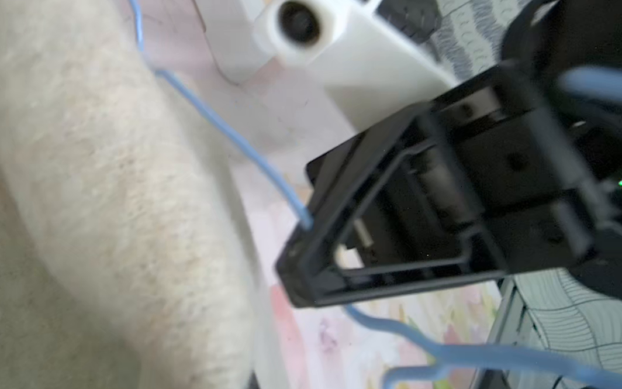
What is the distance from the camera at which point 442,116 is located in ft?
0.57

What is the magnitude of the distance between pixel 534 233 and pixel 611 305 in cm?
62.1

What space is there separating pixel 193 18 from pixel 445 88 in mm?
211

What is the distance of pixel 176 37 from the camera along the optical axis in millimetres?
279

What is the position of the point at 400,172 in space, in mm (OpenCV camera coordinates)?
(32, -9, 166)

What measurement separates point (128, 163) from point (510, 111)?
142 millimetres

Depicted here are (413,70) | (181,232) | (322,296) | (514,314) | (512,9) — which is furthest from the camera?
(514,314)

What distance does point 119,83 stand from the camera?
86 millimetres

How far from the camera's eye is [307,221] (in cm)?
14.4

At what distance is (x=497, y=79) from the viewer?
6.52 inches

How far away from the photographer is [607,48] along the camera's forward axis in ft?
0.64

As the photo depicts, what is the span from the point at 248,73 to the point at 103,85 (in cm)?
23.9

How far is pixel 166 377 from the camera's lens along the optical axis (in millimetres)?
75

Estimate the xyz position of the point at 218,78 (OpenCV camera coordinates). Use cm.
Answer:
(-7.6, -8.8, 30.5)

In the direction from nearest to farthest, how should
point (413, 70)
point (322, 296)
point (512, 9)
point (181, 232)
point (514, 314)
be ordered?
point (181, 232) < point (322, 296) < point (413, 70) < point (512, 9) < point (514, 314)

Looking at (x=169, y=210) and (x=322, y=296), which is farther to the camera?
(x=322, y=296)

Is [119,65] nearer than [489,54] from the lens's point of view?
Yes

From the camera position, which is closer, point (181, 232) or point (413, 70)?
point (181, 232)

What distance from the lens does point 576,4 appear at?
19.8 centimetres

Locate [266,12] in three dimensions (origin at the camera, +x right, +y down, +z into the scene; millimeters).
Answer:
(-21, -78, 172)

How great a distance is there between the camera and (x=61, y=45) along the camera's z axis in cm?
8.1

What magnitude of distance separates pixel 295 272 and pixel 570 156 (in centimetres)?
10.7

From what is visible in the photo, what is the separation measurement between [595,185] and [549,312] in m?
0.63
